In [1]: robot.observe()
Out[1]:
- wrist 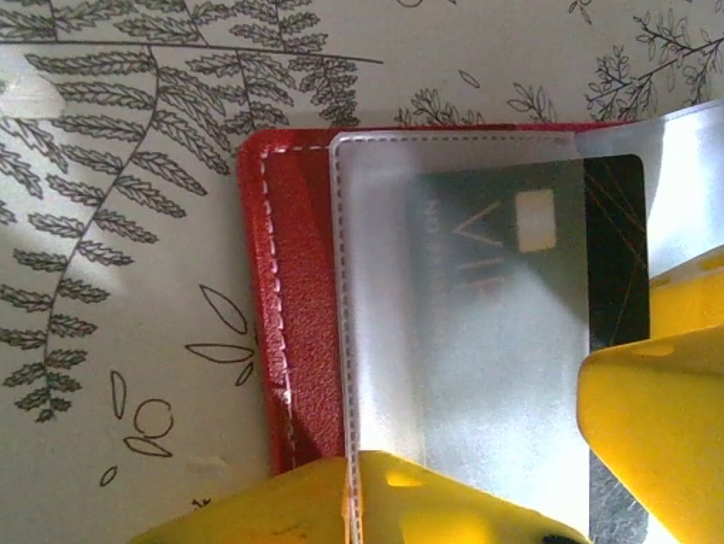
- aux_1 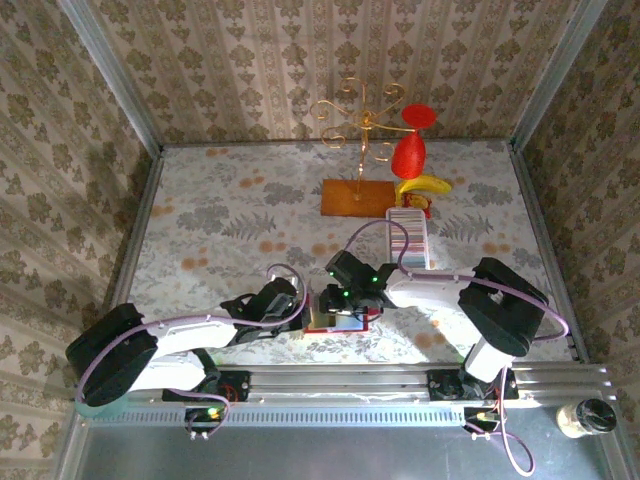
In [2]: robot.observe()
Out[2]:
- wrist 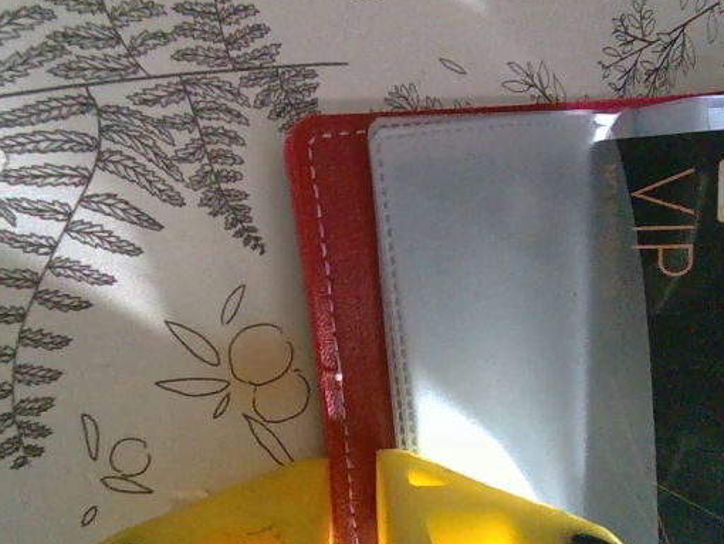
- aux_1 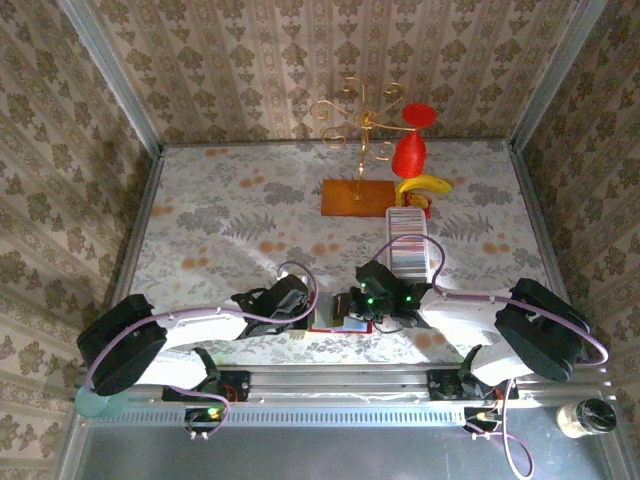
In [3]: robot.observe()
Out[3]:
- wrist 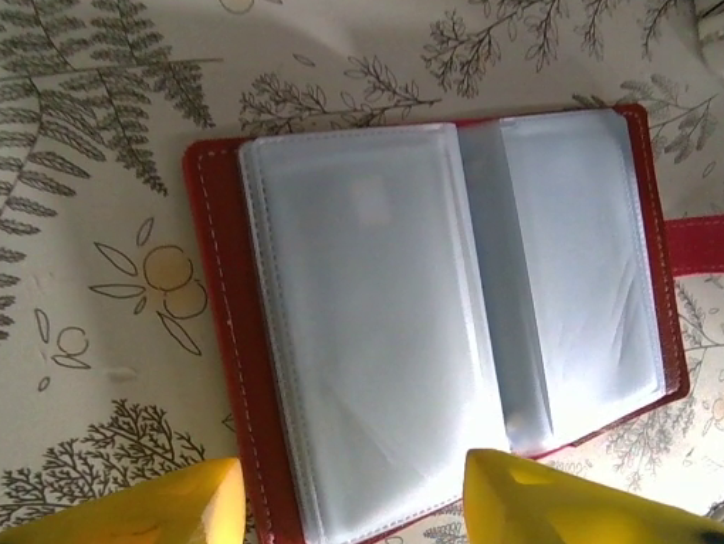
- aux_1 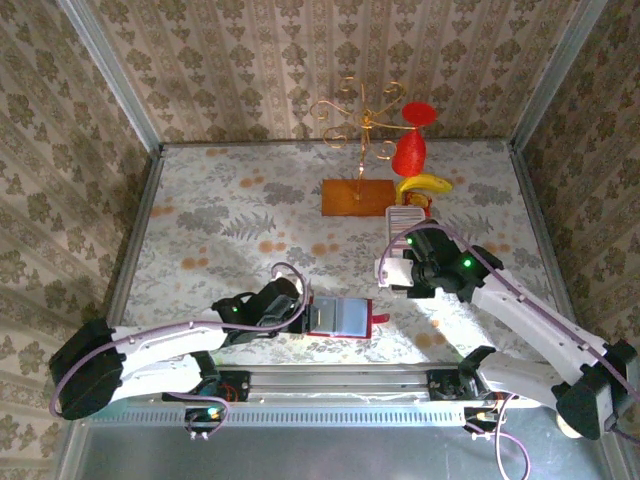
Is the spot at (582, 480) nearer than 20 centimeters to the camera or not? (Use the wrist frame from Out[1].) yes
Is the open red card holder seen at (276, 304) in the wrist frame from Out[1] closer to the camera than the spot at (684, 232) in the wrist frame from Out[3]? yes
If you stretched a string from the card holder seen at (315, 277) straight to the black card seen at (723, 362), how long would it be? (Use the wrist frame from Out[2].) 7.7 centimeters
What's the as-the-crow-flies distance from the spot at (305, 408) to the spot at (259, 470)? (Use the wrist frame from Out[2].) 1.2 centimeters
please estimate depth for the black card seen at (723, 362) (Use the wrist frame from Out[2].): 10.3 centimeters
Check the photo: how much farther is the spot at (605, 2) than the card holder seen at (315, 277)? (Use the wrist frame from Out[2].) 3.0 centimeters
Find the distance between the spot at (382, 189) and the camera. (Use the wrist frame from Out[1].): 9.4 centimeters
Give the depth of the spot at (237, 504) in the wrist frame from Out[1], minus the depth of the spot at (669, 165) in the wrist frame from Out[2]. -3.1 centimeters
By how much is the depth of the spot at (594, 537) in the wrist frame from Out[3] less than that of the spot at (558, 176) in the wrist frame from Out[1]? 3.7 centimeters
